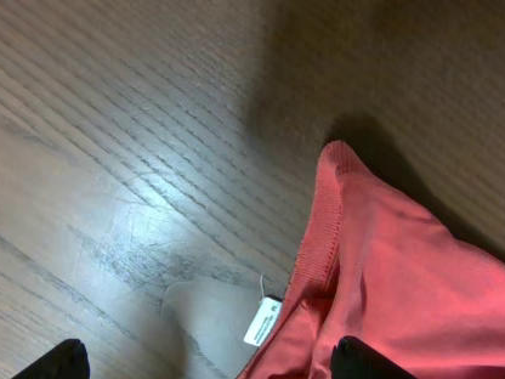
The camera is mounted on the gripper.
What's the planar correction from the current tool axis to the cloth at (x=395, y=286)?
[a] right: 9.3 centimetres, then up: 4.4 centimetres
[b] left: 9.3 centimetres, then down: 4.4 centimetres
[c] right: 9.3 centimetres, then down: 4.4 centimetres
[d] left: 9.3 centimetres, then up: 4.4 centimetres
c
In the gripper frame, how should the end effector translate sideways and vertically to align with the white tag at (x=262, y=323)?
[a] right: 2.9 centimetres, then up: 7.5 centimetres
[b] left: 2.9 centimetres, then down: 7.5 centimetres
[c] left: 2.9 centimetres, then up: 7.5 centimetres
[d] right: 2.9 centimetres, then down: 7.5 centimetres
d
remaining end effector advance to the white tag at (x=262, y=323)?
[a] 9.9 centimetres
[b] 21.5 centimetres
a
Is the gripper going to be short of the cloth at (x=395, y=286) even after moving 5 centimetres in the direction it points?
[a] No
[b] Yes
b
